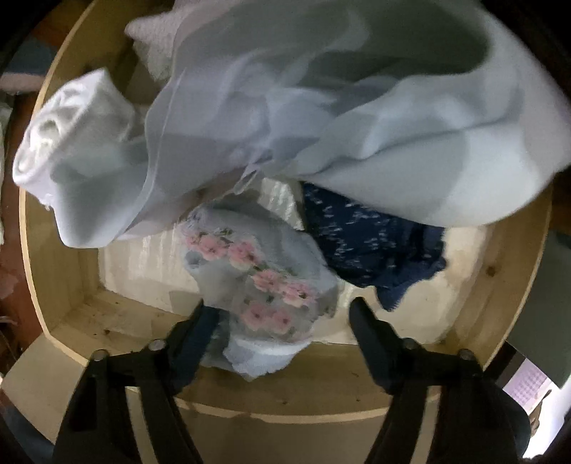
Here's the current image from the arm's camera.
Which would the camera see as farther away: pixel (465, 322) or pixel (140, 85)? Tell me briefly. Answer: The more distant is pixel (465, 322).
please estimate depth for pixel (177, 248)
Tell me briefly. Answer: About 13.0 cm from the camera.
For pixel (302, 266) and pixel (343, 352), which is farther from the camera? Tell me briefly. Answer: My answer is pixel (343, 352).
Tell me how far into the scene pixel (198, 242) sits, measured from the camera. Tell me briefly. Answer: Approximately 10.3 cm.
